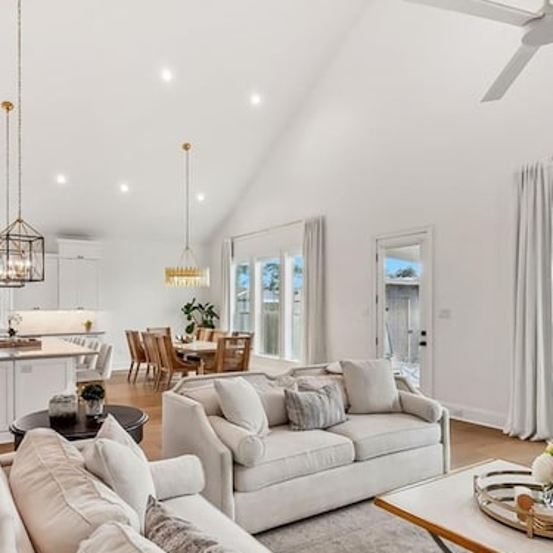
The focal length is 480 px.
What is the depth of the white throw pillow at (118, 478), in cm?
162.4
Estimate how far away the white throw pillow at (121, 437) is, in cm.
204.2
